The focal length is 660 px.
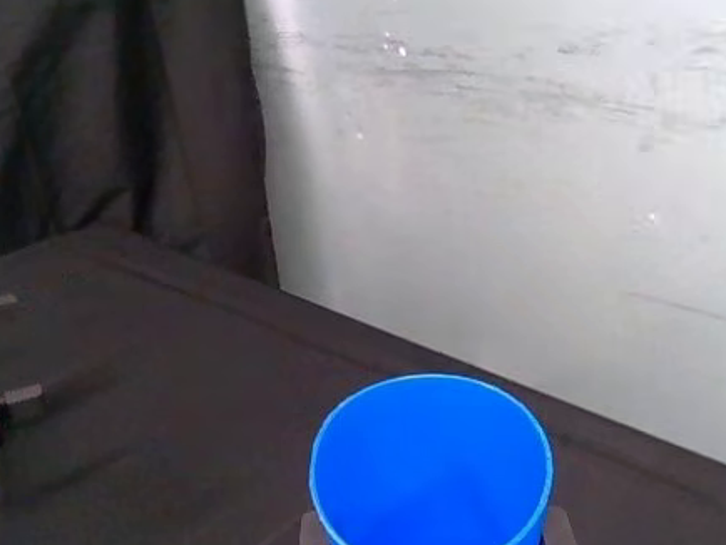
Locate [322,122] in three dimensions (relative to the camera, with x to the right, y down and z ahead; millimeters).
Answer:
(-55, -205, 928)

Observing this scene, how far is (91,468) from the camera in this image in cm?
45.7

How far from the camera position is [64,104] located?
2.570 feet

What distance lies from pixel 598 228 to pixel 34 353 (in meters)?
0.566

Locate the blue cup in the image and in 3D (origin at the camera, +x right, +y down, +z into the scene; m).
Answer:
(434, 515), at (0.021, 0.071, 0.185)

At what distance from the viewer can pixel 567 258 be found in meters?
0.730

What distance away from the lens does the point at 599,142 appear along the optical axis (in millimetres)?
655

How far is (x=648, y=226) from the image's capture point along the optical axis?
2.132 feet

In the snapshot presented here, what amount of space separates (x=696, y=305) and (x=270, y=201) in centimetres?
66.9

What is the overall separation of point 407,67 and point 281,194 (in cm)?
34.1

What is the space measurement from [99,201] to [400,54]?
42.1cm

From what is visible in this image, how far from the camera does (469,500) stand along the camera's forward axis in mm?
182

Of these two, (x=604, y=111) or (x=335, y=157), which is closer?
(x=604, y=111)

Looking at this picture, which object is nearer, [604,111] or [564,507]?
[564,507]

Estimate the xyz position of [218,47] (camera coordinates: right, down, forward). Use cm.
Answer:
(-17.3, -26.9, 81.9)

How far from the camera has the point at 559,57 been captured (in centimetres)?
65.3

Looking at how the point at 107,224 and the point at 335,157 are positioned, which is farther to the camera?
the point at 335,157

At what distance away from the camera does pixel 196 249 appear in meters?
0.910
